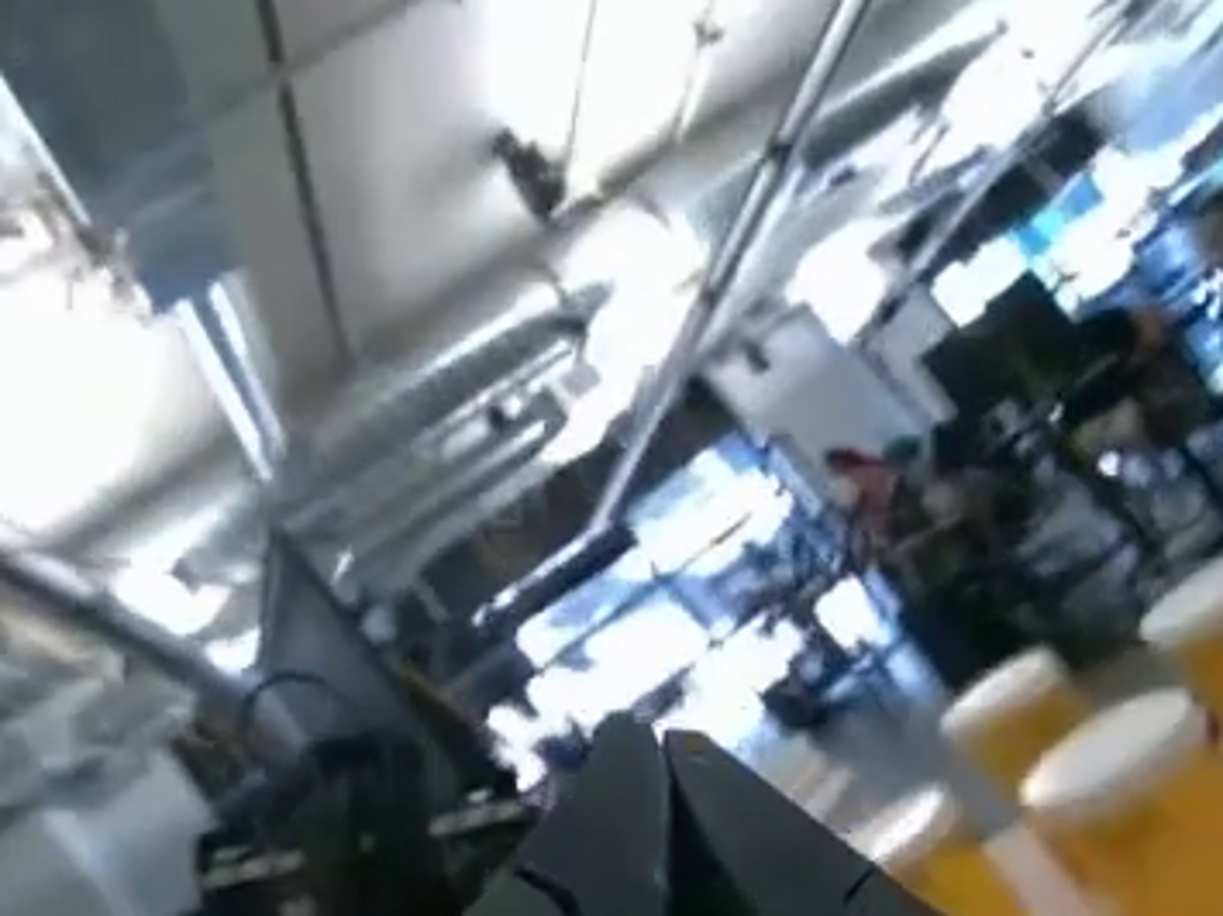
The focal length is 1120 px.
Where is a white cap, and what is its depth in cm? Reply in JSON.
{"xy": [1142, 738], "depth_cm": 25.2}
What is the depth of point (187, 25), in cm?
272.1
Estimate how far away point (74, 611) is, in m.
4.100
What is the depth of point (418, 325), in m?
4.715
